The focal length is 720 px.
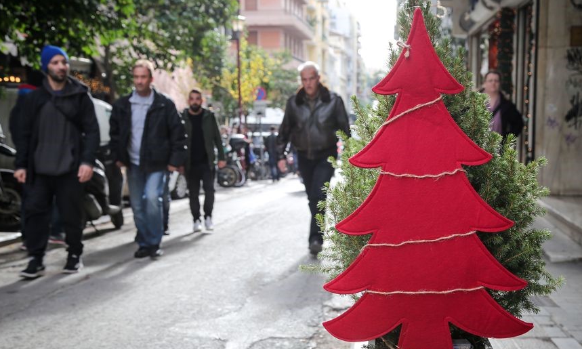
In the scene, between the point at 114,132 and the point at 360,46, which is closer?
the point at 360,46

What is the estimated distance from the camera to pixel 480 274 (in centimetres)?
272

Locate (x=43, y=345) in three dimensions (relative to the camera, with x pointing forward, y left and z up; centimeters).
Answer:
(439, 150, -104)

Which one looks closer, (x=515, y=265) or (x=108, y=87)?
(x=515, y=265)

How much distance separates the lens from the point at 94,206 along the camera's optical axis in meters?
8.73

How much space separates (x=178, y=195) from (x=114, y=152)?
26.6 ft

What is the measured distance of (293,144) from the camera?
7.67m

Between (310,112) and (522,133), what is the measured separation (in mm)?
5256

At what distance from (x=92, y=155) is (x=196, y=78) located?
22.8 meters

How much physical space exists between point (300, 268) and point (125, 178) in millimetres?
8755

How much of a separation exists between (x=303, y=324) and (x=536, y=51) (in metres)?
6.45

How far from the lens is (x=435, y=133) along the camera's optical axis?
2.73 meters

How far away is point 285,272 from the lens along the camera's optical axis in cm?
667

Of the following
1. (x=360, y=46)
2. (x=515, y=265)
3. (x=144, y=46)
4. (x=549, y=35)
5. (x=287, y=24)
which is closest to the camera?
(x=515, y=265)

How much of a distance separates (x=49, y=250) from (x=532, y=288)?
6.32 metres

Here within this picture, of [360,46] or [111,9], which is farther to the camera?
[111,9]

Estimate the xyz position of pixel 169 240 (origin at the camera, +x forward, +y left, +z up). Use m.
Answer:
(8.99, 1.52, -0.83)

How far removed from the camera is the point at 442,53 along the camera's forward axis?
2966mm

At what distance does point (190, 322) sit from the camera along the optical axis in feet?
16.0

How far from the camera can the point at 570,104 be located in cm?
981

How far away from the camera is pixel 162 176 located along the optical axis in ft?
24.8

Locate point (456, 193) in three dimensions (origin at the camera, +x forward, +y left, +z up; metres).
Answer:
(2.71, -0.63, -0.07)

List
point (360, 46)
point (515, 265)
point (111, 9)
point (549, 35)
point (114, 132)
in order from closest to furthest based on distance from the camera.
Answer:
1. point (515, 265)
2. point (360, 46)
3. point (114, 132)
4. point (549, 35)
5. point (111, 9)
